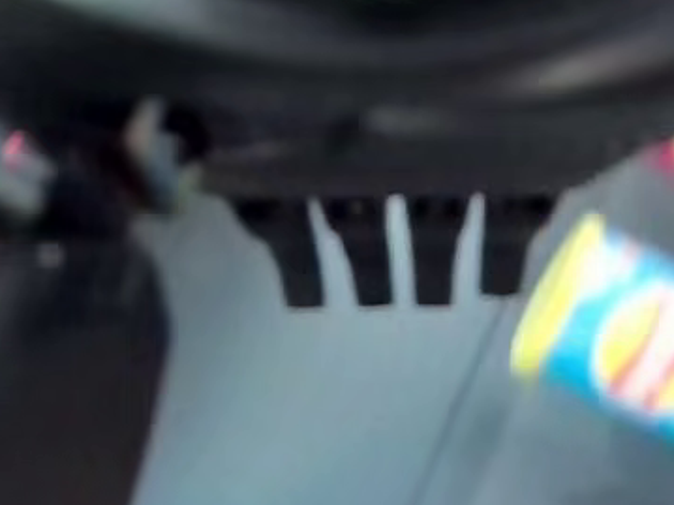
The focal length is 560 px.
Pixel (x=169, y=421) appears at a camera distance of 38 centimeters.
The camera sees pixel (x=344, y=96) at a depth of 6 centimeters.
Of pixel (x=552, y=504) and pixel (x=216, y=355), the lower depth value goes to pixel (x=552, y=504).
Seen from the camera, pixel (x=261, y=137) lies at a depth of 7 centimeters.
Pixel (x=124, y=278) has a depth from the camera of 8 centimeters.
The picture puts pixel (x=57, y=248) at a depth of 7 centimeters.
